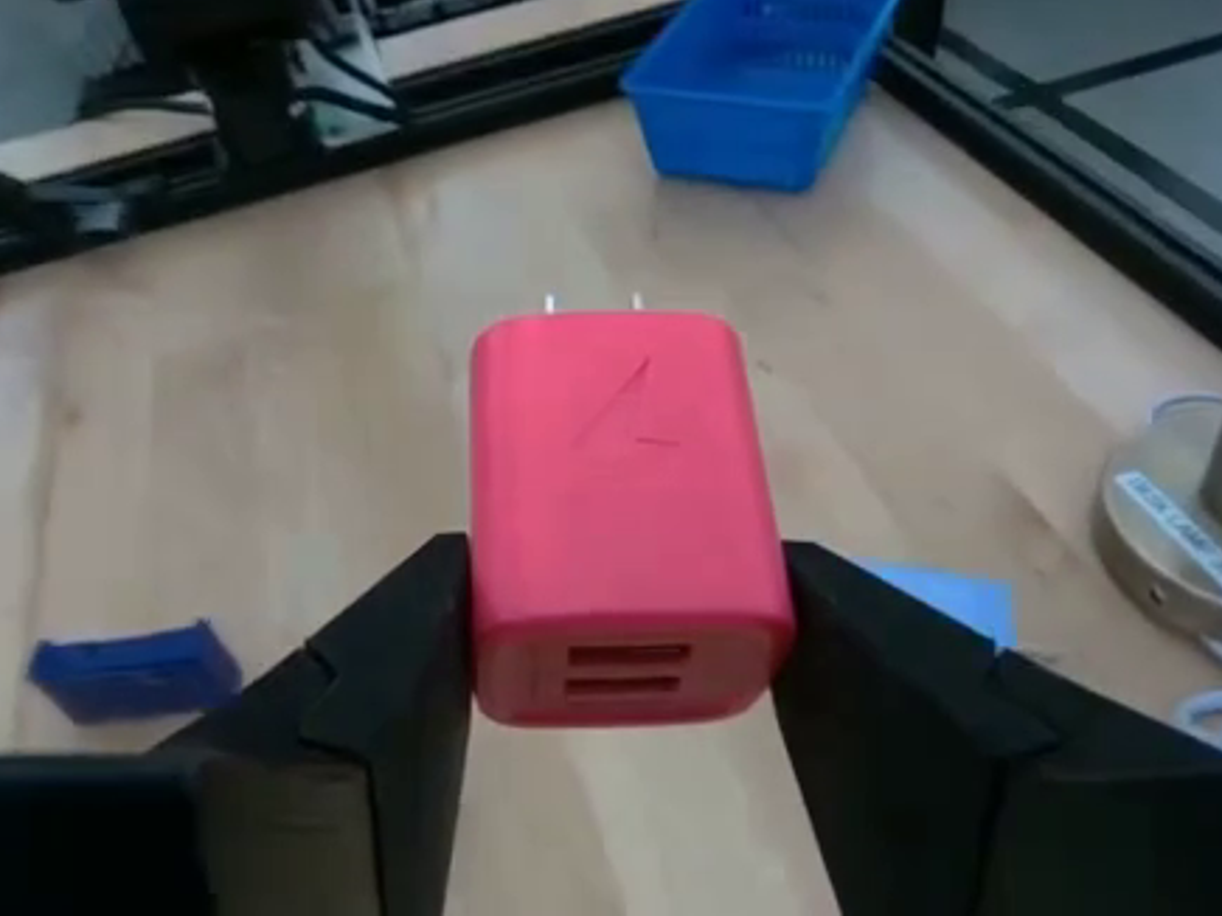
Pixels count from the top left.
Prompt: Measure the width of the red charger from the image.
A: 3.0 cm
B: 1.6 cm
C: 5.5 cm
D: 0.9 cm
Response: A

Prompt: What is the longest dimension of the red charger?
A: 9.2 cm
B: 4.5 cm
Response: B

